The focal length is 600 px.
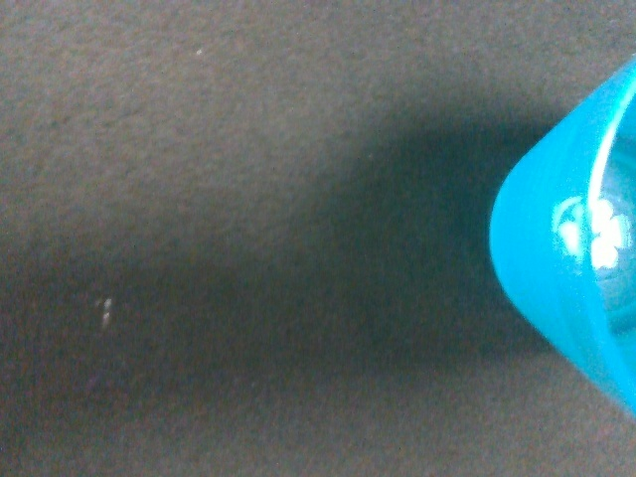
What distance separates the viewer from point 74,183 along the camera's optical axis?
0.166 m

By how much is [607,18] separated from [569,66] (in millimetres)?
16

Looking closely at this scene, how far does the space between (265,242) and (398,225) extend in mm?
37

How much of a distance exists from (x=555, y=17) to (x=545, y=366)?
9.4 centimetres

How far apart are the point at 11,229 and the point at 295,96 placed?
86 millimetres

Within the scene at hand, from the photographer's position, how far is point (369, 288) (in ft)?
0.542

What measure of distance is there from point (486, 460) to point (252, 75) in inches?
4.83

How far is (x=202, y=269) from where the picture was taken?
16.6 centimetres

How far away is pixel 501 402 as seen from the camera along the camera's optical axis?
0.165 m

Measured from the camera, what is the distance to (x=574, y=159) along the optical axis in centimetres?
9.5

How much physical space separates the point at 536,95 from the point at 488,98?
0.013m

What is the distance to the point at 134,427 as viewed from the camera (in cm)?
16.6

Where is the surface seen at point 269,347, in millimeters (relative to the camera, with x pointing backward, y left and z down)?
(-166, 14, 30)

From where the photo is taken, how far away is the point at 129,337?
0.166 m

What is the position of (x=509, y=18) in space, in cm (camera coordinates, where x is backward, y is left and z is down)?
(-16.4, -5.1, -6.0)

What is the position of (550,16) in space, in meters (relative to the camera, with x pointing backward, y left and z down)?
(-0.164, -0.062, -0.060)

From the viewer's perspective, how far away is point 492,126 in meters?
0.165

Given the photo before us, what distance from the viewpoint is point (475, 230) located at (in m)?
0.165
